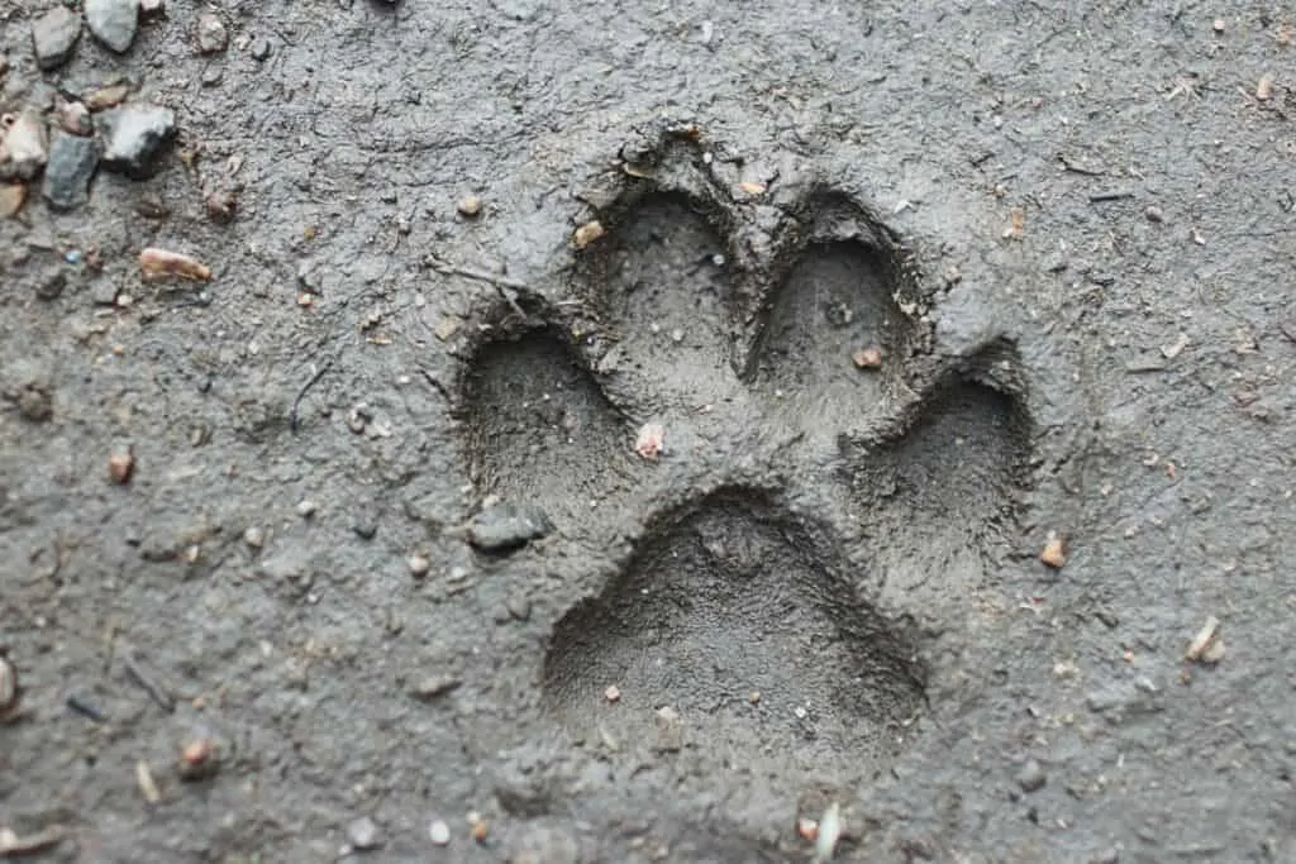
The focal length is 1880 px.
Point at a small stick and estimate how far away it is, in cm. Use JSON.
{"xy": [476, 275], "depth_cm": 24.3}
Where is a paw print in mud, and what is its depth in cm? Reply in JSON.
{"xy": [746, 472], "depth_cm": 24.3}
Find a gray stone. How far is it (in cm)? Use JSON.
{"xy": [508, 528], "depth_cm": 24.0}
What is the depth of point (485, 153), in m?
0.247
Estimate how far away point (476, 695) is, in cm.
23.6
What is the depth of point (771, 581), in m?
0.247
